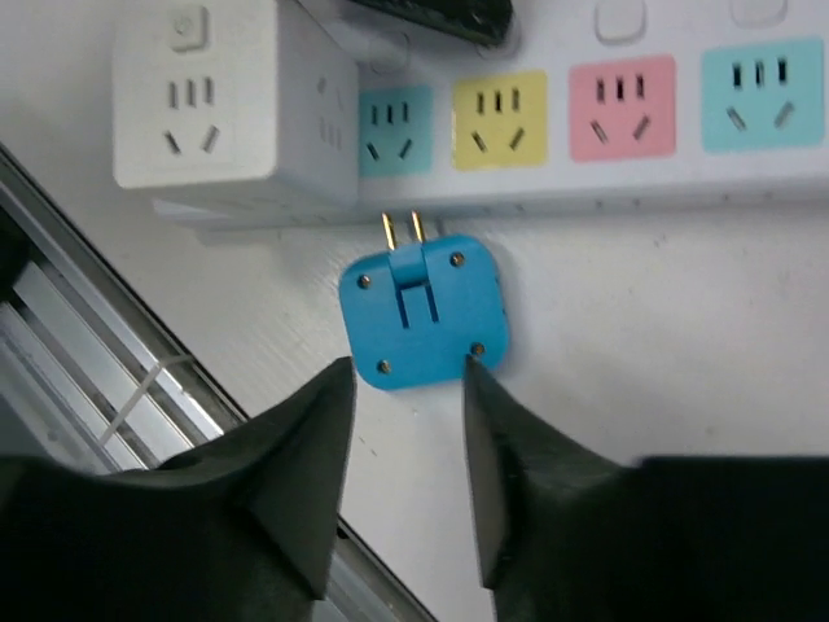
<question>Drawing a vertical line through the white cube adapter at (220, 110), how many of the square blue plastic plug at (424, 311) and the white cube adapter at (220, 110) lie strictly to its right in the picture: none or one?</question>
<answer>one</answer>
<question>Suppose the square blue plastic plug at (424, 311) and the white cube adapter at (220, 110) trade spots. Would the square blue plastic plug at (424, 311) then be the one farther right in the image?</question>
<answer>no</answer>
